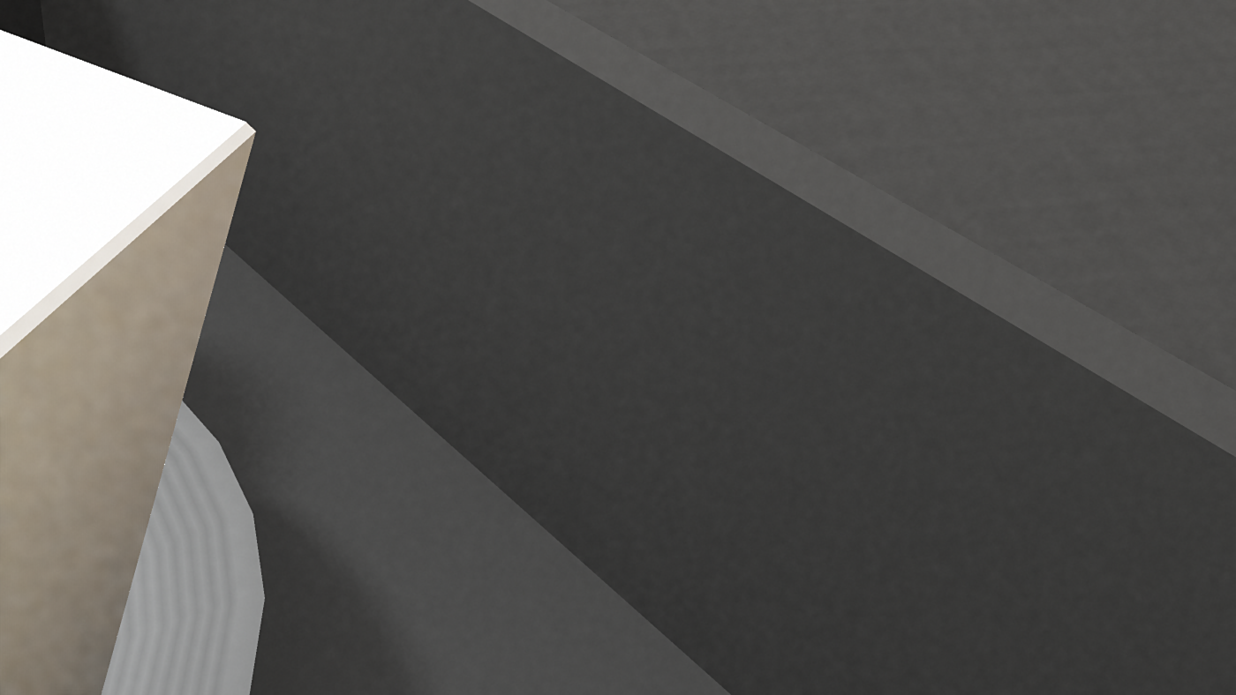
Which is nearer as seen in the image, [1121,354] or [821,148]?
[1121,354]

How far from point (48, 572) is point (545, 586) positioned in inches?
5.04

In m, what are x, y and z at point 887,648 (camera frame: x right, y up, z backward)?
(0.030, -0.033, -0.239)

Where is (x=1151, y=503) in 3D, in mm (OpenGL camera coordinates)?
(49, -14, -197)

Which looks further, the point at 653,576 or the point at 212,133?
the point at 653,576

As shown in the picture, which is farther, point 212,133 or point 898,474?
point 898,474

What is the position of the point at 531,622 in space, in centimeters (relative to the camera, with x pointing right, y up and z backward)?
(-1.1, -3.6, -28.2)

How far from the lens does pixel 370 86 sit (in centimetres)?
30.9

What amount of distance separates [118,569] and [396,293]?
0.132 meters

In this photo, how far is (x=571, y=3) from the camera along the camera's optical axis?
0.486 metres

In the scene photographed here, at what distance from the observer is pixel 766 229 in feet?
0.775

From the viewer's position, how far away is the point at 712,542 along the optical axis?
0.264m

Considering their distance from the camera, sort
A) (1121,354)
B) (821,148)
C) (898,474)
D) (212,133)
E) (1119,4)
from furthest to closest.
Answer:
1. (1119,4)
2. (821,148)
3. (898,474)
4. (1121,354)
5. (212,133)

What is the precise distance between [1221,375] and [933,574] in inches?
5.39

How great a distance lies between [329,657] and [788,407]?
0.073 meters

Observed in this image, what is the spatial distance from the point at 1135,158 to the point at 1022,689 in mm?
219

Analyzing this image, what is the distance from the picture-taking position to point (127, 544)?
0.192m

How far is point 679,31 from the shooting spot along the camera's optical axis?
0.472m

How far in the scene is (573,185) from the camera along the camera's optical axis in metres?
0.269

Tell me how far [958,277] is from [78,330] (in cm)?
9.6

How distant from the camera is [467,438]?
314 millimetres

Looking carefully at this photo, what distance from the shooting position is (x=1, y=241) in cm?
14.7

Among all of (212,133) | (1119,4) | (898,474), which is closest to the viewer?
(212,133)
